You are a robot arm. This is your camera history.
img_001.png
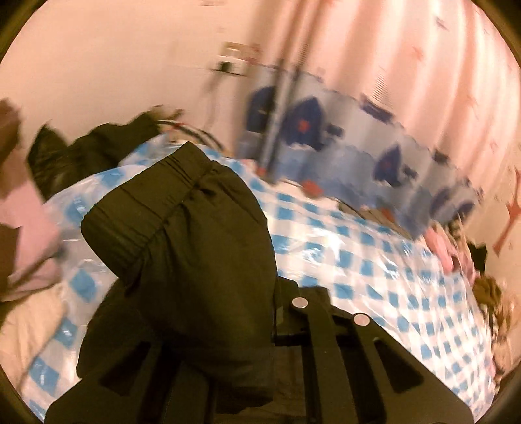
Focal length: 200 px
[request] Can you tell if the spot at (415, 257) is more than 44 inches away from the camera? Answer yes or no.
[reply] No
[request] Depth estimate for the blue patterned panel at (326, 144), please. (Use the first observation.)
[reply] ~30.9 inches
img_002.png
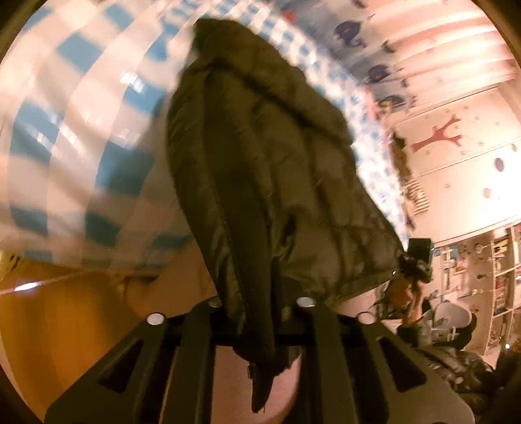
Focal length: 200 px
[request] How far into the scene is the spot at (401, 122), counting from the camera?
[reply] ~63.9 inches
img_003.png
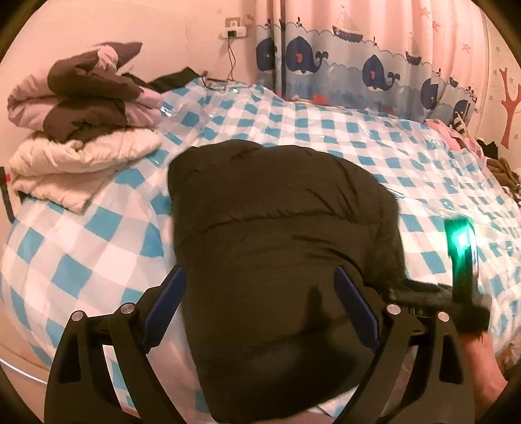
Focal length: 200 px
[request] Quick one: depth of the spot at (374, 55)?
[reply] ~29.7 inches
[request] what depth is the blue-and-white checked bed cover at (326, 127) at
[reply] ~29.4 inches
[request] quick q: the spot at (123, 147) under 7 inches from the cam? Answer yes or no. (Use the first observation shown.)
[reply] No
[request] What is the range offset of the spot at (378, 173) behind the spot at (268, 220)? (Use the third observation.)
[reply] ~14.9 inches
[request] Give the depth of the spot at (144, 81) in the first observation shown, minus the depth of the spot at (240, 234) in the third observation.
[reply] 20.6 inches
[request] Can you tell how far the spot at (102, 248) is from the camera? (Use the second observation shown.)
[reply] ~8.9 inches
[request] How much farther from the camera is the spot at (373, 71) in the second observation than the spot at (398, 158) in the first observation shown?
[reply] 8.1 inches
